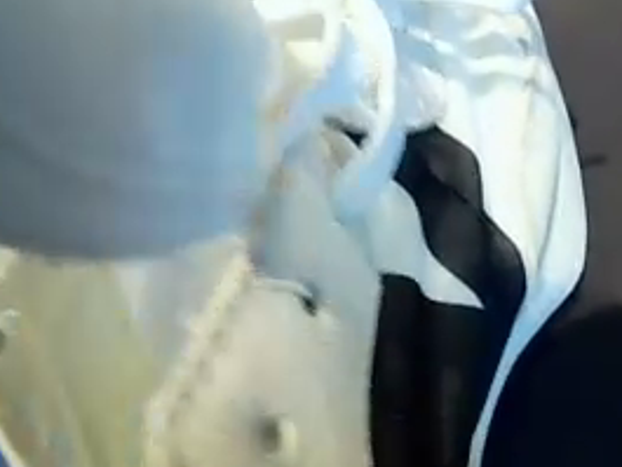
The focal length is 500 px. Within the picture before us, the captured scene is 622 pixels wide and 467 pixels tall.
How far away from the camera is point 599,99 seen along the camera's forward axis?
5.67 inches

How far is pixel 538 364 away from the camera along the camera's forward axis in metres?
0.128

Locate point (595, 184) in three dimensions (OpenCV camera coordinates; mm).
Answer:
(87, -19, 137)

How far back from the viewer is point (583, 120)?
5.70 inches

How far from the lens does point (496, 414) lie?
0.130 meters

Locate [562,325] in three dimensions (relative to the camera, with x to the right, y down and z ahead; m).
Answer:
(0.073, 0.025, 0.129)

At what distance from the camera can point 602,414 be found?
11.5cm

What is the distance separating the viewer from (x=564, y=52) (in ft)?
0.511

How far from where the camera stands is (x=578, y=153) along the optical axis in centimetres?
14.2

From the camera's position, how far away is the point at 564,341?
12.7 cm

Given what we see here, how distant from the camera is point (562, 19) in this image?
160 mm
